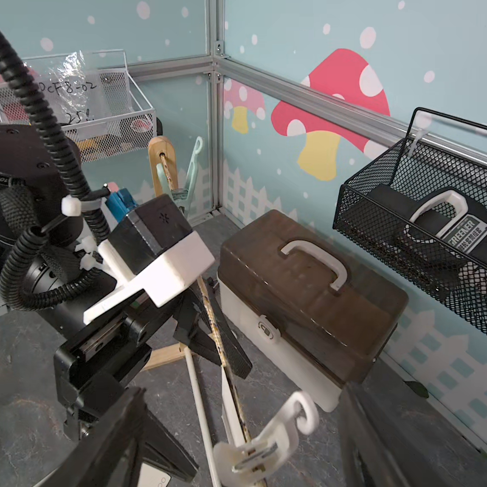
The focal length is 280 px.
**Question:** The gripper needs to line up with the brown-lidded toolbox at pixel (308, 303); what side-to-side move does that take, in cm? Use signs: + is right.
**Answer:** +11.2

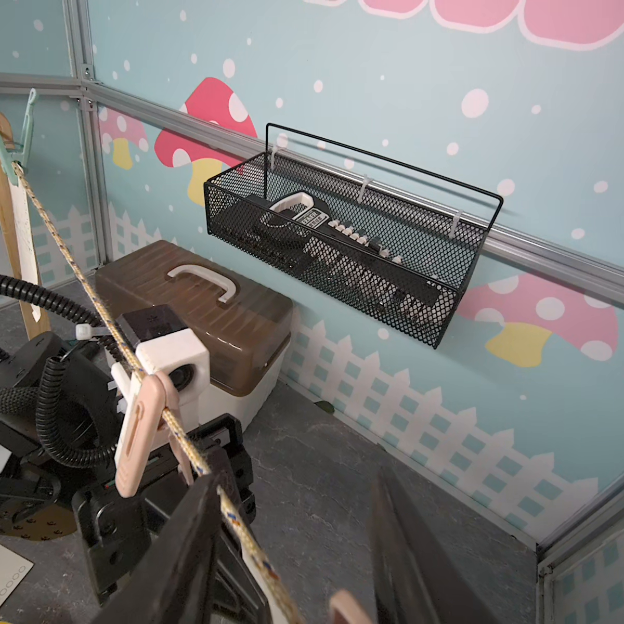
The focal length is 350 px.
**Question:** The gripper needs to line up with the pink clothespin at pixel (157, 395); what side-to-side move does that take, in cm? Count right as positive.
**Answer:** -6.3

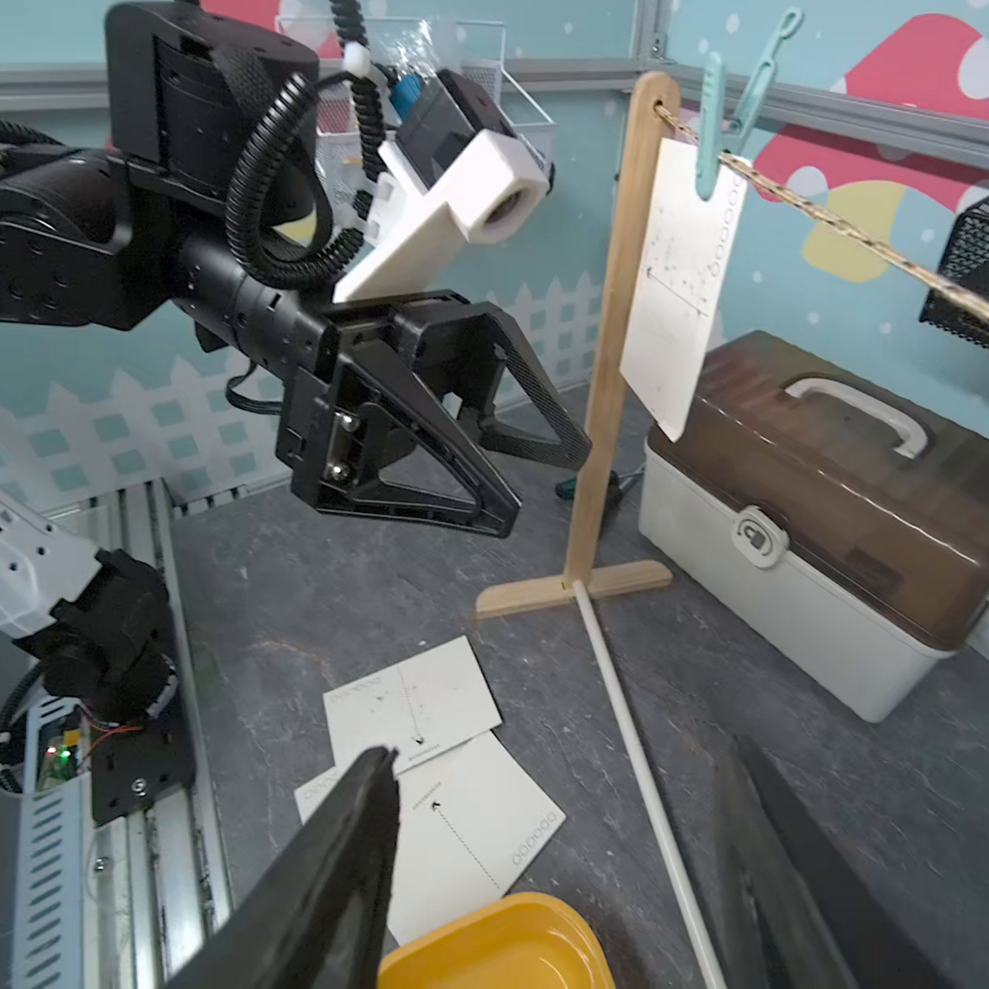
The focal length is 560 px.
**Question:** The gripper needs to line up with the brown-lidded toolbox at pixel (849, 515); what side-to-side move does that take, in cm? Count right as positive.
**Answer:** +24.4

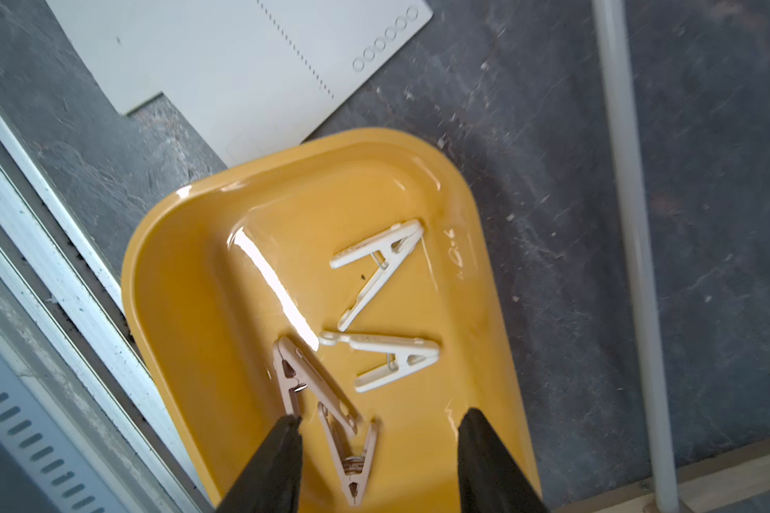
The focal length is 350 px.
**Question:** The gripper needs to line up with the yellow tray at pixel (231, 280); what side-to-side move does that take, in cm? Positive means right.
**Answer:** -9.2

